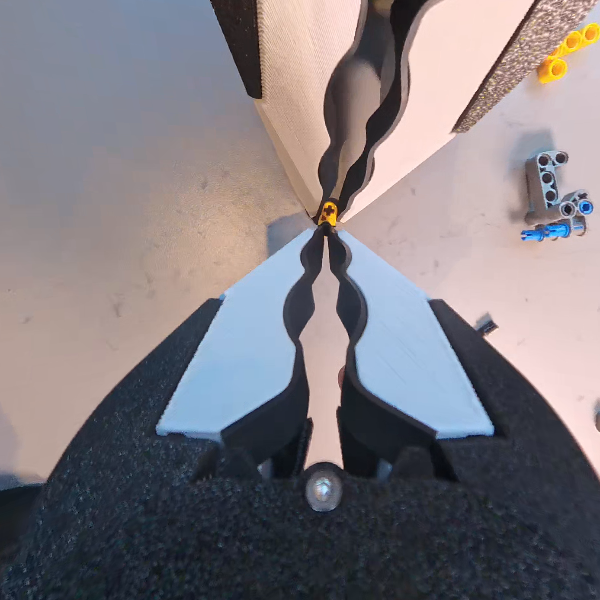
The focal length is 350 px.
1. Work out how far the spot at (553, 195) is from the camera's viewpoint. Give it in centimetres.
About 14.2 centimetres
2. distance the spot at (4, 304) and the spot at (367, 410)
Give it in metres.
About 0.188 metres
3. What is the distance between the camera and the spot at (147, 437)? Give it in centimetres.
About 6.8 centimetres
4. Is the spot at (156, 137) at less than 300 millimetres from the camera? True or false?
True
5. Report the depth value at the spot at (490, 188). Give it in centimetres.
About 15.3 centimetres
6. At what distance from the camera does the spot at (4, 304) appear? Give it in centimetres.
About 18.0 centimetres
